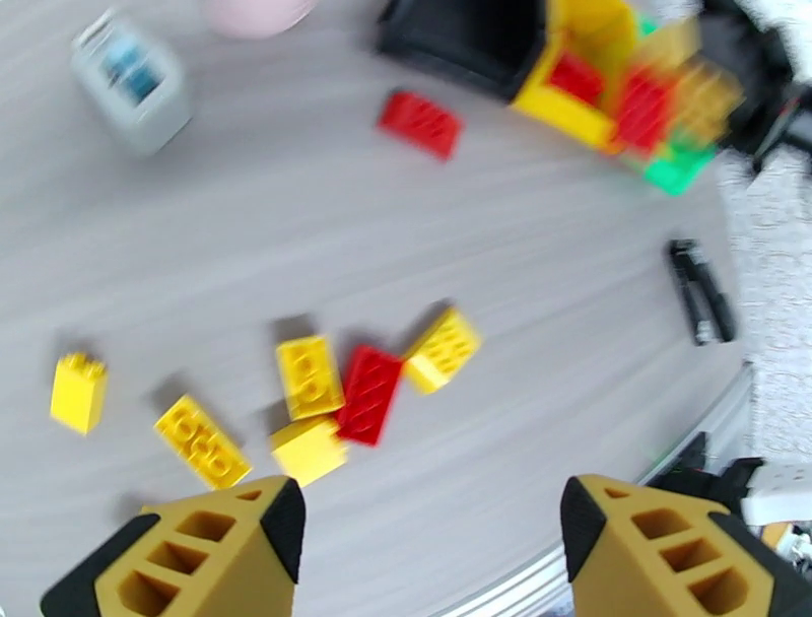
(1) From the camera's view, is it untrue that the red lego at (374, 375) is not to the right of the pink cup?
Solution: Yes
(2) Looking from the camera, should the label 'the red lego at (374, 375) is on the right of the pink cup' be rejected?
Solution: No
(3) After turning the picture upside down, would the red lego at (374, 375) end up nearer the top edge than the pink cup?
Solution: Yes
